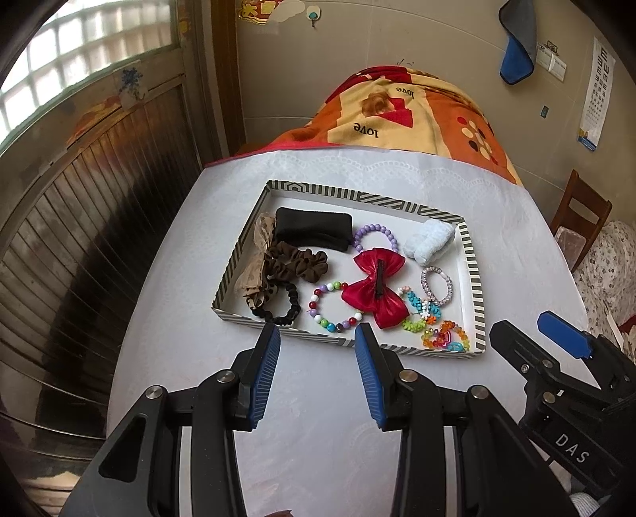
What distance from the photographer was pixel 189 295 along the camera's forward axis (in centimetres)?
29.9

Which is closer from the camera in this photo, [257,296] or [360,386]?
[360,386]

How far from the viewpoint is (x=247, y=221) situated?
32.4 cm

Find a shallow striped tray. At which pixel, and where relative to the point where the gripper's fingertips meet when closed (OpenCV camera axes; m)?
(475, 278), offset (0.225, -0.017, 0.166)

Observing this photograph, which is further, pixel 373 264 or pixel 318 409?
pixel 373 264

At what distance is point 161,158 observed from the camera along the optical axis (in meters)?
0.419

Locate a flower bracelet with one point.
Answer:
(421, 312)

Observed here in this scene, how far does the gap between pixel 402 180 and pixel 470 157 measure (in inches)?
8.13

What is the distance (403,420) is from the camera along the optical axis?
0.064 meters

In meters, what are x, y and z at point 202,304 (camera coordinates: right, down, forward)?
(-0.151, 0.049, 0.294)

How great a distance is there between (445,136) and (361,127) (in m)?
0.212

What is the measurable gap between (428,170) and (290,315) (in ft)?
1.203

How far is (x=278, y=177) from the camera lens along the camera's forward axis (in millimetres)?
410

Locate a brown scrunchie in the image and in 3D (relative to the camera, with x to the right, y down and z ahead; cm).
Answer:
[296, 265], at (-2.7, -0.2, 31.0)

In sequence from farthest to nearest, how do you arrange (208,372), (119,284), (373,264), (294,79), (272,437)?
(294,79) → (119,284) → (373,264) → (208,372) → (272,437)

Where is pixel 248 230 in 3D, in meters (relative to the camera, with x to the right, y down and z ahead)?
(-0.097, -0.052, 0.332)

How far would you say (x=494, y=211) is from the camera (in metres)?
0.404

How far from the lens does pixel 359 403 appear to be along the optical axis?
235 mm

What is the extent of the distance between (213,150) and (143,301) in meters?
0.550

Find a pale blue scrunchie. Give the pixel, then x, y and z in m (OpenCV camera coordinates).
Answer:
(429, 241), at (0.160, -0.037, 0.321)

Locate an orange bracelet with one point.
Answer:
[447, 338]

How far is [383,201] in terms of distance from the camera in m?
0.368

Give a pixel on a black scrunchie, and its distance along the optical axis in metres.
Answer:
(284,306), 0.296 metres
